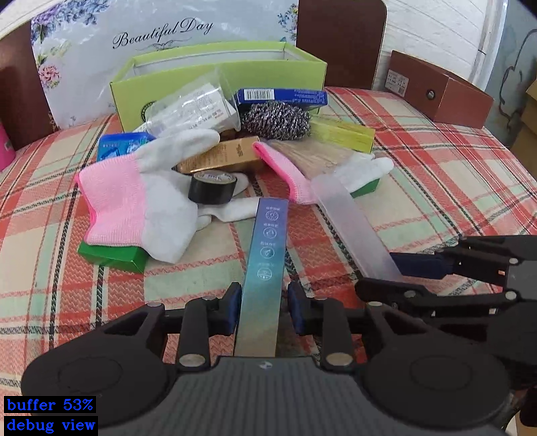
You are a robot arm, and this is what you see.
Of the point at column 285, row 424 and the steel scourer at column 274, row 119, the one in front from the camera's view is the point at column 285, row 424.
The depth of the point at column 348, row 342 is 2.7 inches.
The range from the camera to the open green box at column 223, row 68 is 9.8 inches.
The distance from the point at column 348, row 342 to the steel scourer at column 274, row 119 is 8.9 inches.
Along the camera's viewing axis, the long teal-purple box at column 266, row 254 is 5.7 inches out.
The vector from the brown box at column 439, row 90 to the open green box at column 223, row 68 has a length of 16.8 inches.
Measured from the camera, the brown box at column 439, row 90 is 14.1 inches away.
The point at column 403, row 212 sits 9.5 inches from the camera.
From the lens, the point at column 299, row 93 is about 10.2 inches away.
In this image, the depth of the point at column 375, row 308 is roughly 3.6 inches.
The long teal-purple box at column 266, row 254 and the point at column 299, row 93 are 8.3 inches apart.
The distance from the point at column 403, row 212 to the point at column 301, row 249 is 5.2 inches.
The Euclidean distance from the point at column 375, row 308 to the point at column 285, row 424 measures 2.7 inches.
